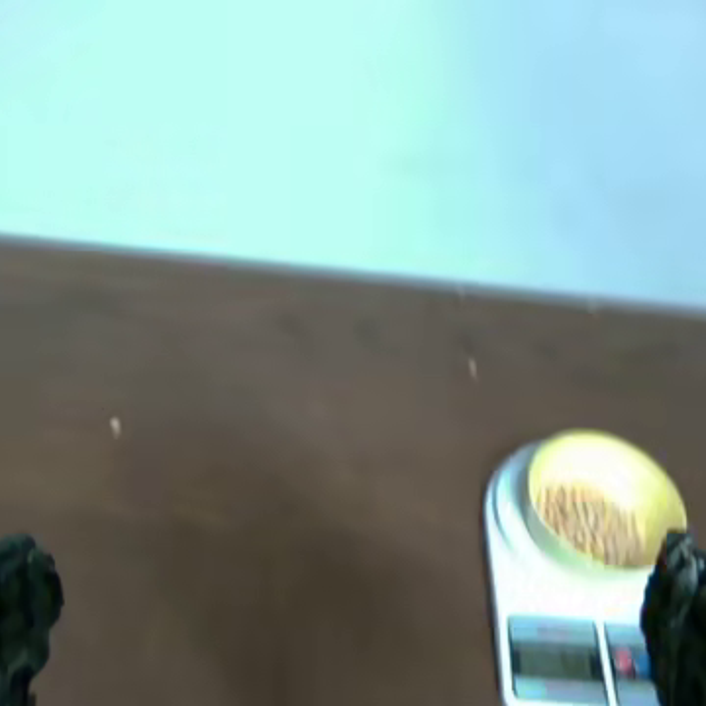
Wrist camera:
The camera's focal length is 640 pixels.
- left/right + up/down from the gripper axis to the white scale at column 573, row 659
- 15.3 cm to the right and 32.0 cm down.
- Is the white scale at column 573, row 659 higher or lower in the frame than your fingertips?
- Lower.
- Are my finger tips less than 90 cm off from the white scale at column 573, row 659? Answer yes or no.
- Yes.
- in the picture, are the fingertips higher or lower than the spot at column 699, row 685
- Higher.
